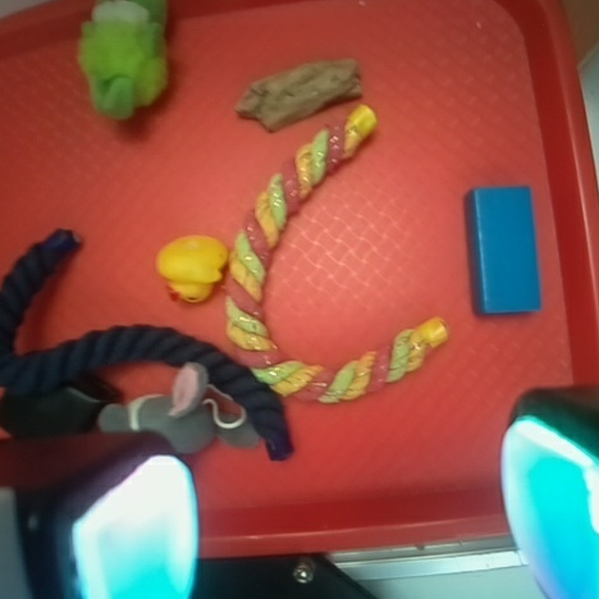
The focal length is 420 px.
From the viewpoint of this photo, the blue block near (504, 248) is 0.208 m away.
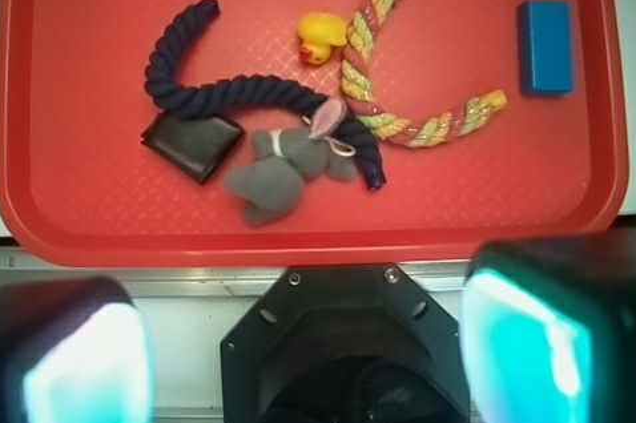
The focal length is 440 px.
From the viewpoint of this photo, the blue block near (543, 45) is 0.288 m away.
